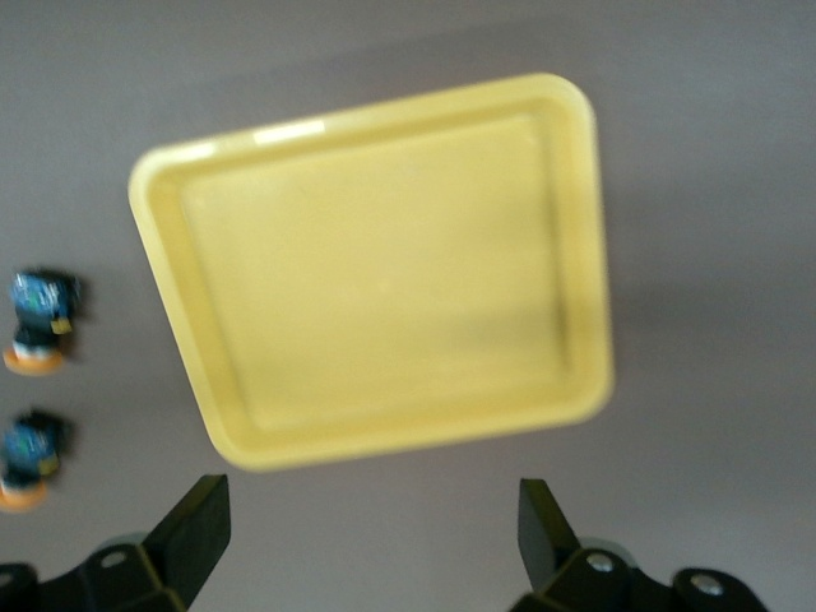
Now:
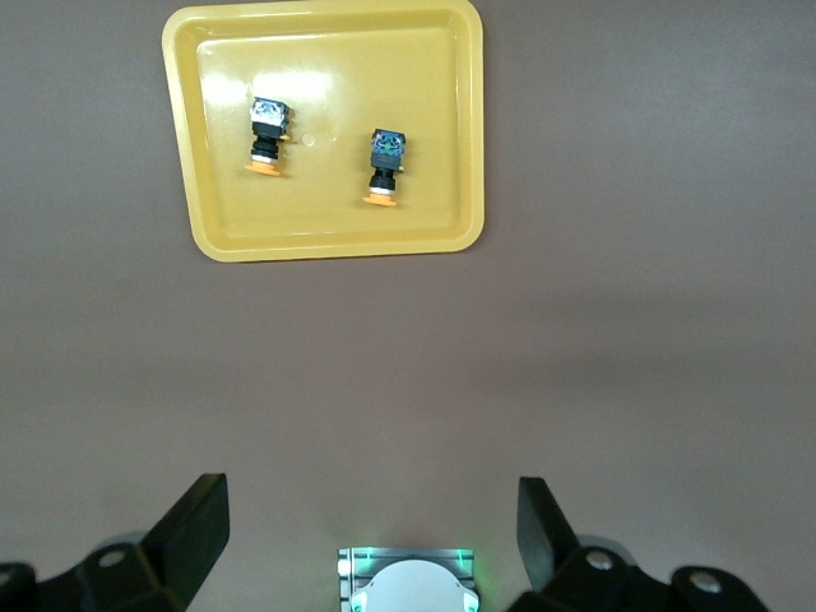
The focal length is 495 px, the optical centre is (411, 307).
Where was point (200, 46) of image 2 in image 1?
[186, 192]
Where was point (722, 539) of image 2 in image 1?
out of view
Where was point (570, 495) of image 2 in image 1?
out of view
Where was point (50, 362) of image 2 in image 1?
hidden
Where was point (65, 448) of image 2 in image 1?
out of view
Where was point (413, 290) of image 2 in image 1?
[511, 461]
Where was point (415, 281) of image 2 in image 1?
[512, 450]
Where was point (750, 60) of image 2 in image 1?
out of view
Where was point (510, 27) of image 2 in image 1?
[625, 101]
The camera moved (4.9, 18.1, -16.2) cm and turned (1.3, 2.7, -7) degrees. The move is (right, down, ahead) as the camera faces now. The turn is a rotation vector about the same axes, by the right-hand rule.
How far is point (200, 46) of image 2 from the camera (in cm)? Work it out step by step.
Same point in image 1: (186, 192)
Lens distortion: small
Corrected for the turn = (186, 192) rotated by (-1.3, -2.7, 7) degrees = (174, 173)
Shift in y = 173 - 46 = 127 px
Pixels from centre = 173 - 307 = -134 px
Depth = (focal length * move down - pixels from centre * move ahead) / shift = (495 * 18.1 - (-134) * (-16.2)) / 127 = (8959.5 - 2170.8) / 127 = 6788.7 / 127 = 53.5 cm
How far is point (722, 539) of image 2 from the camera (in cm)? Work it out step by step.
Same point in image 1: out of view, so can't triangulate
Estimated depth: about 70.9 cm
